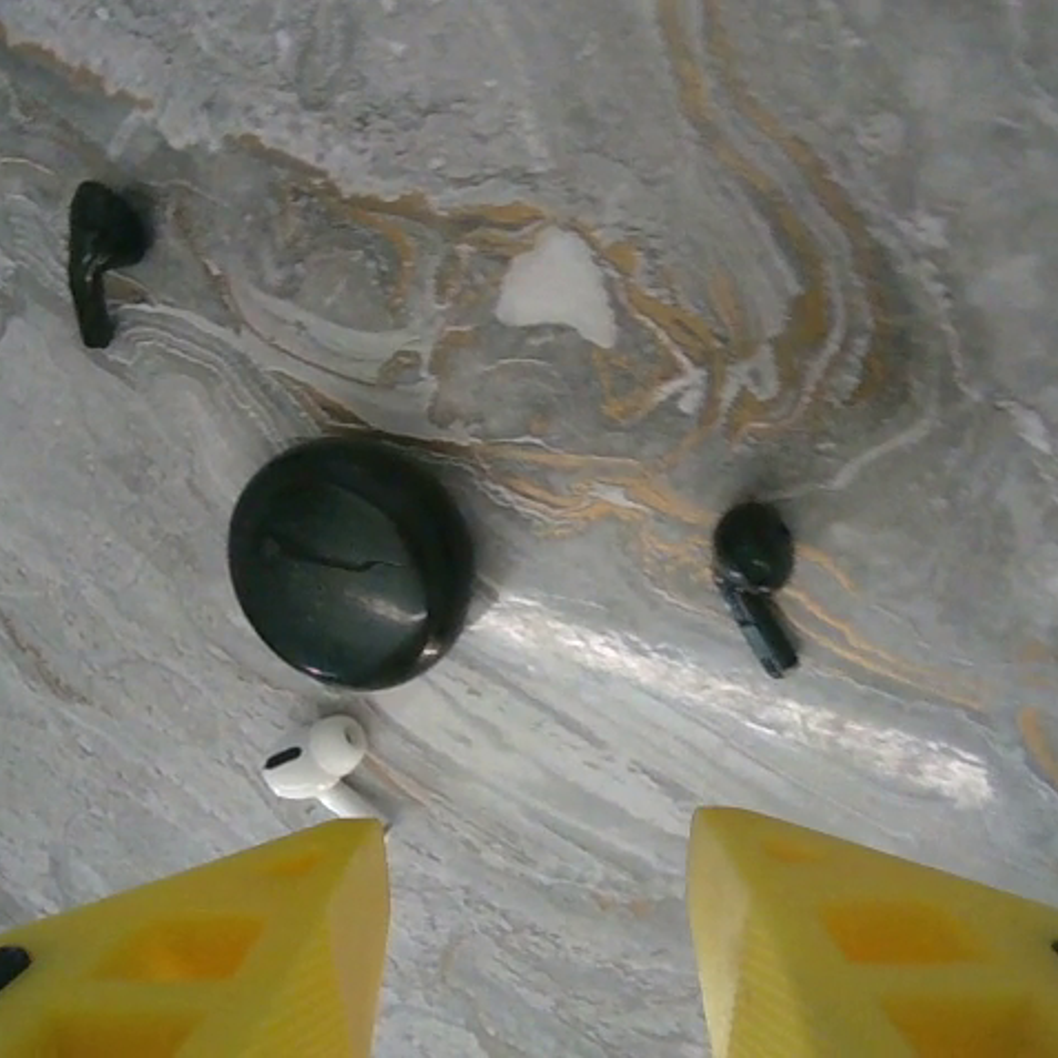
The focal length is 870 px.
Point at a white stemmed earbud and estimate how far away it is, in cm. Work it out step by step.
Pixel: (311, 768)
Edges: (266, 778), (356, 766)
Size in the image = sqrt((356 - 266)**2 + (778 - 766)**2) = 91 px
Real size ~ 1.9 cm
Depth = focal length * real size / size in the image = 870 * 1.9 / 91 = 18.2 cm
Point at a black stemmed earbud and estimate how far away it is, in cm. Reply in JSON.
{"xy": [755, 553], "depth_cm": 13.9}
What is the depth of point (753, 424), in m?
0.143
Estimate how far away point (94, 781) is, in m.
0.231
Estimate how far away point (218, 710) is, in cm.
20.6
